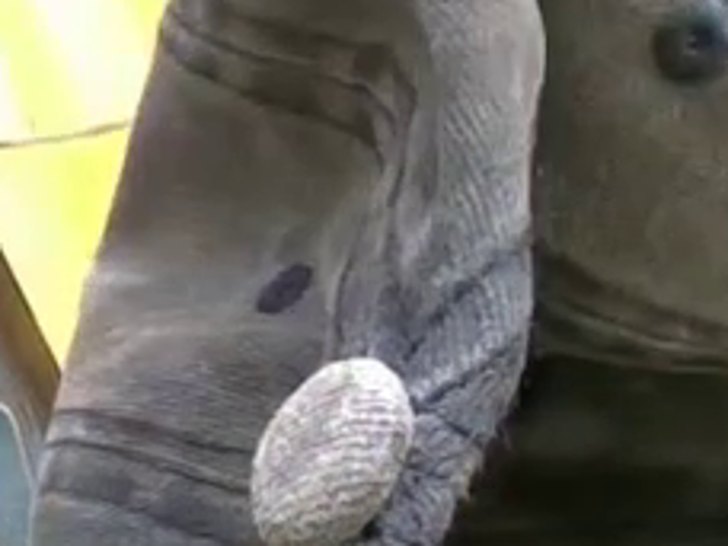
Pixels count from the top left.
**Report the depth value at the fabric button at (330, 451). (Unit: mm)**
90

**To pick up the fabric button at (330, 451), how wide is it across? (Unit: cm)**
1.8

